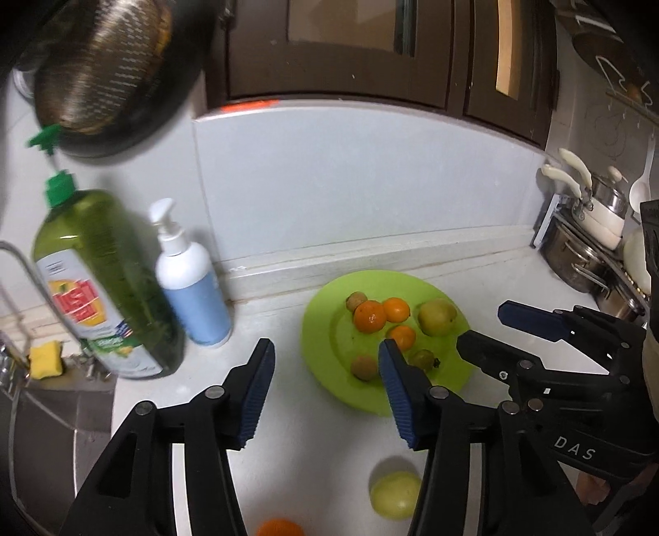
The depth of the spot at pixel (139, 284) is 7.5 in.
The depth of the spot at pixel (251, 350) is 11.5 in.
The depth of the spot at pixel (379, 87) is 11.0 in.
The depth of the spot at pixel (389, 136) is 10.6 in.
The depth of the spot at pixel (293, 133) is 9.5 in.
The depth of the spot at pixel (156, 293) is 8.8 in.
